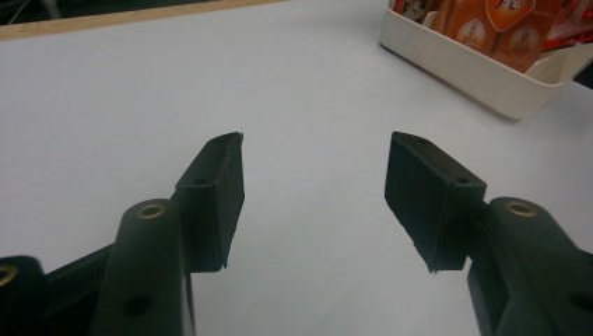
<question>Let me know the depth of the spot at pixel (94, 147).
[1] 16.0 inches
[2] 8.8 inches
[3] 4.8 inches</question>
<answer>2</answer>
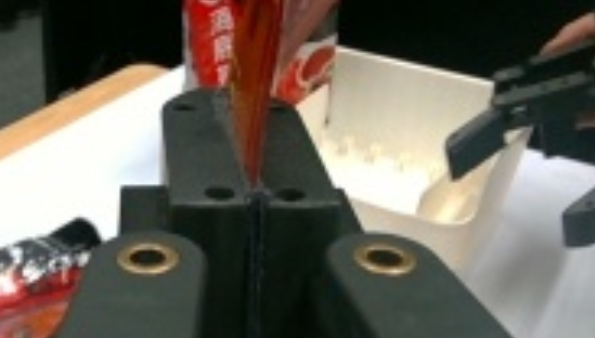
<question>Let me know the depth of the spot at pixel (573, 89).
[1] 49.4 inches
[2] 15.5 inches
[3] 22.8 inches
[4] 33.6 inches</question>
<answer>2</answer>
